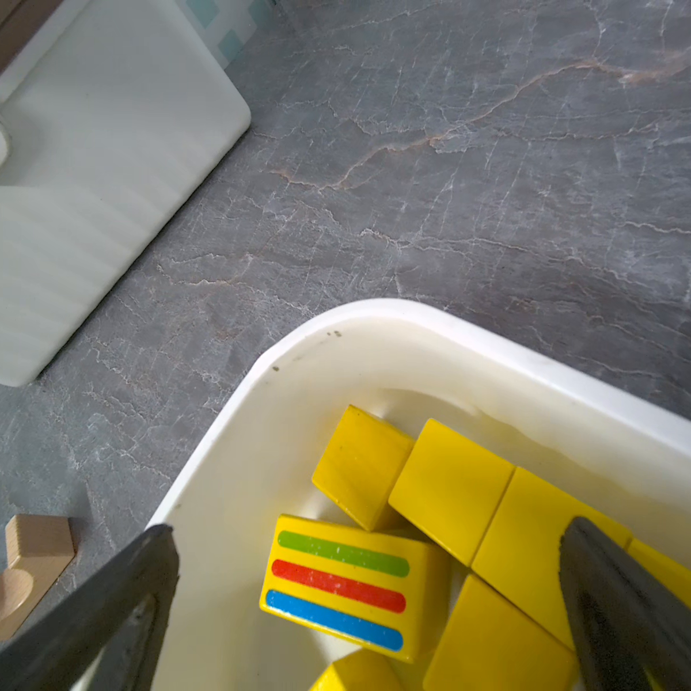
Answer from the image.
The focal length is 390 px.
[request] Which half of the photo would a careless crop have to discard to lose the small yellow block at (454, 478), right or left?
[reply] Right
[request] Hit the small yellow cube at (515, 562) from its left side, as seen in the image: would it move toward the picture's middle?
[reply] No
